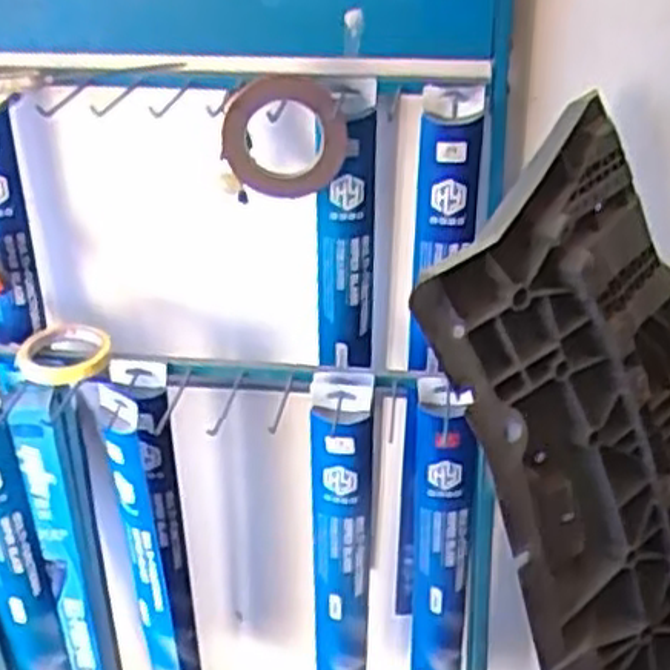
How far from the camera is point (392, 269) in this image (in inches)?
42.93

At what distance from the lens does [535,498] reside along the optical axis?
1.017m

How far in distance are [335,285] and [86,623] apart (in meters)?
0.529

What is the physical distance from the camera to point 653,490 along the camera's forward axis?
3.563 feet

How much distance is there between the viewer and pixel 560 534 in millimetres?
1046

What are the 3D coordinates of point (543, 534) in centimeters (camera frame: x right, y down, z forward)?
(21.5, 20.6, 103.5)

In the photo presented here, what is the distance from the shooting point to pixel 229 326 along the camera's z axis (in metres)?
1.222

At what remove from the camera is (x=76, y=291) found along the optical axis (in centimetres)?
123.1

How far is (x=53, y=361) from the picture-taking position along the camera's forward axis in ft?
3.494

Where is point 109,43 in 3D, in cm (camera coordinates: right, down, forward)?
(-24.7, -31.9, 111.4)

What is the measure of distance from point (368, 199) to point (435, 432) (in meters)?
0.252

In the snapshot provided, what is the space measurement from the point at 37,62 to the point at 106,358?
1.001ft

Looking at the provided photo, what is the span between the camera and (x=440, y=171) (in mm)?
1037

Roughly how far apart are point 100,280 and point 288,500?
379mm

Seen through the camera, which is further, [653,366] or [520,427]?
[653,366]

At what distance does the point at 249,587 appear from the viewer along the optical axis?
1.451 metres

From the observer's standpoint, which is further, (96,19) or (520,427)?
(96,19)

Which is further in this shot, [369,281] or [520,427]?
[369,281]

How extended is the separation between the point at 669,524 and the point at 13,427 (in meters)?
0.721

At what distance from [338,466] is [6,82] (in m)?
0.506

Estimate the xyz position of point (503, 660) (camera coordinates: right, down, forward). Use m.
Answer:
(0.242, 0.467, 1.433)
